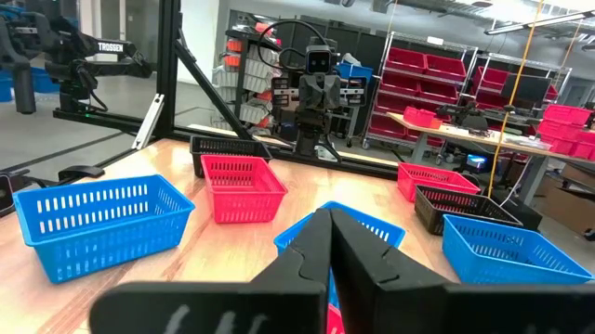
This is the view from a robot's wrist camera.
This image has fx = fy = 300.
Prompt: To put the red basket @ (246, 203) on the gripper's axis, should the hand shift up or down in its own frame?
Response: Down.

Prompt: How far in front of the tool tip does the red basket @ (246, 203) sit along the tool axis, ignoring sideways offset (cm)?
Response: About 28.3 cm.

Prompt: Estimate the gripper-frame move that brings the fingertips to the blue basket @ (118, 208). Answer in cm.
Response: Left by 24.6 cm, down by 12.8 cm and forward by 24.7 cm.

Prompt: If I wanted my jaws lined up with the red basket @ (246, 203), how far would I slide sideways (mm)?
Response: Left by 86 mm.

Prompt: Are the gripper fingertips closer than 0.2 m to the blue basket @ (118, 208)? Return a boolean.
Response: False

